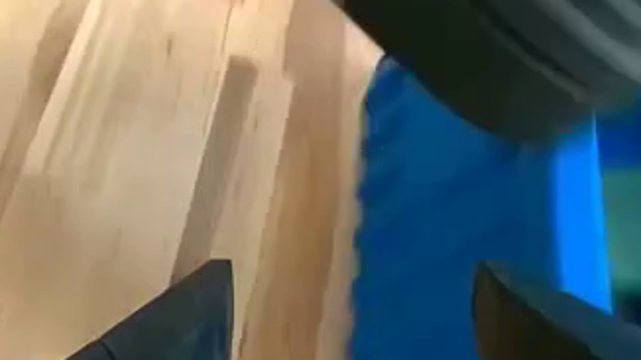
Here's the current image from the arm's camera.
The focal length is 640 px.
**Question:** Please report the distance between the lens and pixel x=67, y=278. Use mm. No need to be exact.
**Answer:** 316 millimeters.

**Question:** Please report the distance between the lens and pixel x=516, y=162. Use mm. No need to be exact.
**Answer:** 240 millimeters.

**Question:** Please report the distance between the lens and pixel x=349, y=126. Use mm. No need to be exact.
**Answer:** 424 millimeters.

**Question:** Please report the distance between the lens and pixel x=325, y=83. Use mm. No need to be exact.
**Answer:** 428 millimeters.

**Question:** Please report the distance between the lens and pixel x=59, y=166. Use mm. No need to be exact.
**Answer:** 333 millimeters.

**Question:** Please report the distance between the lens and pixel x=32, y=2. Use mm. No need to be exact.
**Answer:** 358 millimeters.

